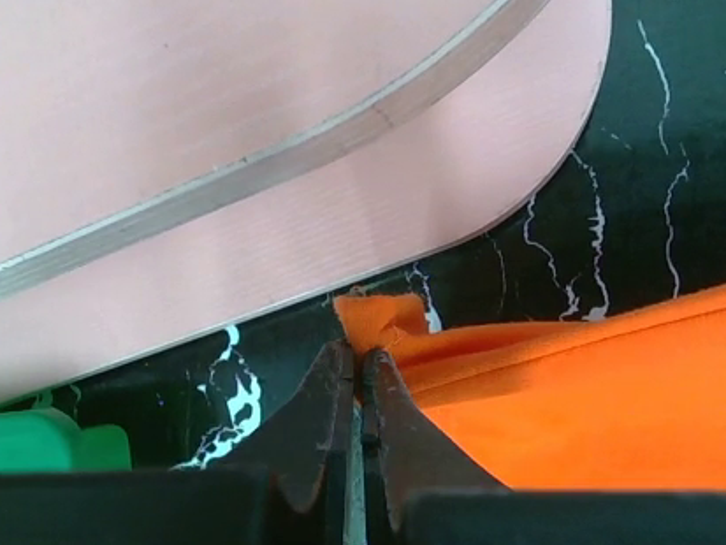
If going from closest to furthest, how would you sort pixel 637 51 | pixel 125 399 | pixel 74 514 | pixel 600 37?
pixel 74 514, pixel 600 37, pixel 637 51, pixel 125 399

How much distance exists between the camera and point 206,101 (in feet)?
0.32

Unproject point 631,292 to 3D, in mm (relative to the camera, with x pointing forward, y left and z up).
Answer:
(265, -104, -8)

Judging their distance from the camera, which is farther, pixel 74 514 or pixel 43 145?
pixel 43 145

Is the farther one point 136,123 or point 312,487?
point 136,123

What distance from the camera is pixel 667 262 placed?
0.858ft

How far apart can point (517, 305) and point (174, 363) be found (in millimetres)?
156

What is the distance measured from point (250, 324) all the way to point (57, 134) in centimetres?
20.6

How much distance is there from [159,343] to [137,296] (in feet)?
0.07

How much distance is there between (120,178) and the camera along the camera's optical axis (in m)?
0.10

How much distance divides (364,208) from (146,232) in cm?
16.2

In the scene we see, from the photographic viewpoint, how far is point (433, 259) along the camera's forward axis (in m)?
0.29

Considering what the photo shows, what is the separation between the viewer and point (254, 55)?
0.10 metres

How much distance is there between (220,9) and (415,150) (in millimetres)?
170

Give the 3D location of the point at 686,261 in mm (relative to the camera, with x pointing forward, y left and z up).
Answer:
(260, -124, 4)

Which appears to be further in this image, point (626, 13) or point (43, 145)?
point (626, 13)

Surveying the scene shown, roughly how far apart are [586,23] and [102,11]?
194mm

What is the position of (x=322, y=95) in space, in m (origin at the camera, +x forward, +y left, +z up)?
(0.095, 0.006, 0.024)

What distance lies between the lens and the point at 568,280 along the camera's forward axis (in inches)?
10.67

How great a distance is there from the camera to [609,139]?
0.27 m

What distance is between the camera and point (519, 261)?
276 millimetres

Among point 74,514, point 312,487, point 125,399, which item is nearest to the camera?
point 74,514

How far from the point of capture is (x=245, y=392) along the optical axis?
30.5cm
